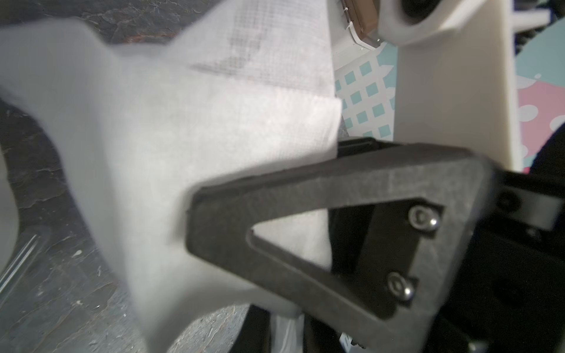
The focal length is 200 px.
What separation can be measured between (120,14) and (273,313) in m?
0.31

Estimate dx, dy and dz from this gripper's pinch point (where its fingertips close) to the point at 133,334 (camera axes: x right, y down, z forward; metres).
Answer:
(-0.131, 0.081, 0.075)

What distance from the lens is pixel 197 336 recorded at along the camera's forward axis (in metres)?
0.20

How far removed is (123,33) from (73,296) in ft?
0.78

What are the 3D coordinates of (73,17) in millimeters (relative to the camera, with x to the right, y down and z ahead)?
(-201, -137, 187)

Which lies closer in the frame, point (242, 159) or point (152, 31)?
point (242, 159)

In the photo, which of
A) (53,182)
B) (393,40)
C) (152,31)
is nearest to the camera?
(393,40)

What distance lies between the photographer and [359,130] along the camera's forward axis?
2.058 feet

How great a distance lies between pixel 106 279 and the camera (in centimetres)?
16.6

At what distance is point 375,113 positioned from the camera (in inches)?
23.21

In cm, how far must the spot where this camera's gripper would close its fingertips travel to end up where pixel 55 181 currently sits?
19.7

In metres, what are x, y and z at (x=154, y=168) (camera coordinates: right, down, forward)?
(-0.030, -0.001, 0.045)

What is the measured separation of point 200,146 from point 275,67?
0.03 metres

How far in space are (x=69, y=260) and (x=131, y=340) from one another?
0.08 meters

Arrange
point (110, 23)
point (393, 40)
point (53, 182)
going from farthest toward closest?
1. point (110, 23)
2. point (53, 182)
3. point (393, 40)

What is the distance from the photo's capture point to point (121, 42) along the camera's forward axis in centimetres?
21.1

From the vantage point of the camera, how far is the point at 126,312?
0.17 metres

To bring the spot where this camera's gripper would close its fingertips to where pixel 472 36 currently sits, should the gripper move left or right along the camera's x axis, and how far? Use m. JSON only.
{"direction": "right", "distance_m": 0.057}

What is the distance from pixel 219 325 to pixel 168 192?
23.8 centimetres

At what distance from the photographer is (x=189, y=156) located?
0.05m

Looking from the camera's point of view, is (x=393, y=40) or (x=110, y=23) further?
(x=110, y=23)

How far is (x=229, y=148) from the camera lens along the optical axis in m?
0.05

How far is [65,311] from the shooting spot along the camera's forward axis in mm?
147

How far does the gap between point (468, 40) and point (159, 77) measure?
0.09 m

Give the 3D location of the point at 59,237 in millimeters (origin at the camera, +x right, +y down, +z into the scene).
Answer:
(-174, 48, 152)

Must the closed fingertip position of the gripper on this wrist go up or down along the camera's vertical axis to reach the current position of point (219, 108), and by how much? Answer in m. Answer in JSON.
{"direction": "up", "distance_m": 0.065}

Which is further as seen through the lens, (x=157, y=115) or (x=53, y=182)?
(x=53, y=182)
